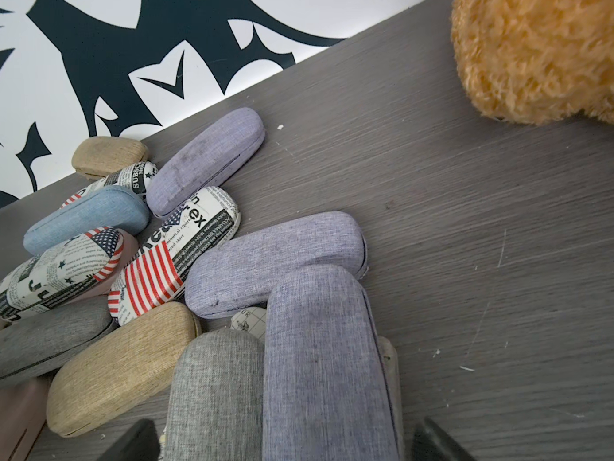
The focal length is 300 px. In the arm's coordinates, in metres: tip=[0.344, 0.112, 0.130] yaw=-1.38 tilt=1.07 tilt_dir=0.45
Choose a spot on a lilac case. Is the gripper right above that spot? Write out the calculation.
Lilac case: at (326, 386)
Spot straight below the gripper: (337, 439)
Offset right in the image ≈ -0.004 m
Offset up in the image ≈ 0.021 m
Image right, in the arm's axes = (cos(yaw), sin(yaw)) = (cos(-1.38), sin(-1.38)) = (0.190, -0.982)
Image up, in the arm's axes = (-sin(yaw), cos(yaw)) = (0.982, 0.190)
Move = offset right × image right + offset up × image up = -0.004 × (0.190, -0.982) + 0.021 × (0.982, 0.190) = (0.020, 0.008) m
New position = tip + move = (0.344, 0.112) + (0.020, 0.008) = (0.364, 0.120) m
Distance to move = √(0.020² + 0.008²) = 0.022 m
Lined up (within 0.02 m)? 0.022 ≥ 0.02, so no
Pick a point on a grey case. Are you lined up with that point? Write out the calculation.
Grey case: at (215, 432)
Spot straight below the gripper: (337, 439)
Offset right in the image ≈ -0.065 m
Offset up in the image ≈ 0.003 m
Image right, in the arm's axes = (cos(yaw), sin(yaw)) = (cos(-1.38), sin(-1.38)) = (0.190, -0.982)
Image up, in the arm's axes = (-sin(yaw), cos(yaw)) = (0.982, 0.190)
Move = offset right × image right + offset up × image up = -0.065 × (0.190, -0.982) + 0.003 × (0.982, 0.190) = (-0.009, 0.064) m
New position = tip + move = (0.344, 0.112) + (-0.009, 0.064) = (0.335, 0.176) m
Distance to move = √((-0.009)² + 0.064²) = 0.065 m
Lined up (within 0.02 m)? 0.065 ≥ 0.02, so no
